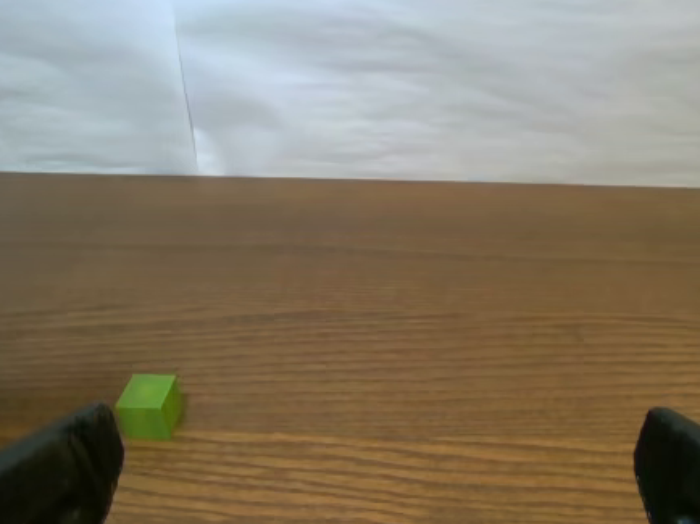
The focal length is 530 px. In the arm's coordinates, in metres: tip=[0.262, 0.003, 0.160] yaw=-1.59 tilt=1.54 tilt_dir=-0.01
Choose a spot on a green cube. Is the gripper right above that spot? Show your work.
Green cube: pixel (149, 405)
Spot straight below the gripper: below the image
Error right in the image: about -0.132 m
Error up in the image: about 0.149 m
Image right, in the arm's axes = (cos(yaw), sin(yaw)) = (cos(-1.59), sin(-1.59)) = (-0.019, -1.000)
Image up, in the arm's axes = (-sin(yaw), cos(yaw)) = (1.000, -0.019)
Move = error right * image right + error up * image up = -0.132 * (-0.019, -1.000) + 0.149 * (1.000, -0.019) = (0.152, 0.129) m
Target = tip + move = (0.262, 0.003) + (0.152, 0.129) = (0.414, 0.132) m
Length of the move = sqrt(0.152^2 + 0.129^2) = 0.199 m
Lined up (within 0.02 m)? 0.199 >= 0.02, so no
